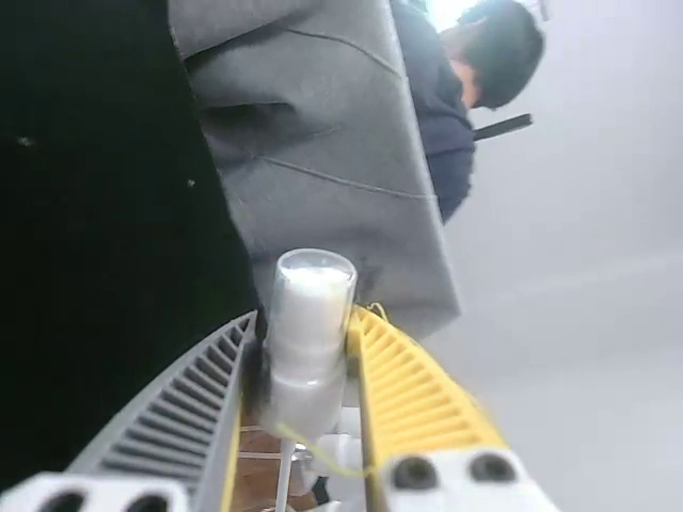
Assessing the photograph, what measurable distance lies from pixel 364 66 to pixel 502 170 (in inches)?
64.13

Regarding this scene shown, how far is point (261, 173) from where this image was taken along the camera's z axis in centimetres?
61.8

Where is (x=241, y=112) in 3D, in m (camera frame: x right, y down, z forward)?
(-0.109, -0.173, 0.603)

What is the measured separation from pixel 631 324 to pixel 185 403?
198.8 centimetres

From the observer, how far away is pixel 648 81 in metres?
1.892

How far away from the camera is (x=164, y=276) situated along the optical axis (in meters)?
0.365

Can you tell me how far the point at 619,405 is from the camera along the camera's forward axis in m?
1.431

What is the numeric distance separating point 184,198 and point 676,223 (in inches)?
83.43

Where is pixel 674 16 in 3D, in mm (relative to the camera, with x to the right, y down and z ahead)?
(1332, -906, 1842)

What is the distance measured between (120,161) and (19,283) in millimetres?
132

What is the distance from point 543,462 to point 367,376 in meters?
1.454

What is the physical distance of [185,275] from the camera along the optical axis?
1.282 ft

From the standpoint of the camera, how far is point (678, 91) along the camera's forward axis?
1.873 meters

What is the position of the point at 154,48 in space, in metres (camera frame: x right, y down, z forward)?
(-0.161, -0.186, 0.445)

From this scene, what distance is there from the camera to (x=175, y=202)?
0.408m

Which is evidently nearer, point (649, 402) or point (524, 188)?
point (649, 402)

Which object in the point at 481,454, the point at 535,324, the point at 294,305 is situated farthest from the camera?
the point at 535,324

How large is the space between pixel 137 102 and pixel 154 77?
49 millimetres

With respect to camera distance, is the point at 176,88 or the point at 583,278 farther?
the point at 583,278

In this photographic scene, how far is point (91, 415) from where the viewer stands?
0.269 meters

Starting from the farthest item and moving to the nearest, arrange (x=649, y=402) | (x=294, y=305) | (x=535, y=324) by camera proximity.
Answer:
1. (x=535, y=324)
2. (x=649, y=402)
3. (x=294, y=305)

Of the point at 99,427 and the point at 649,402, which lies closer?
the point at 99,427

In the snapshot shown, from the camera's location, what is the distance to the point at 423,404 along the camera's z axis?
9.5 centimetres
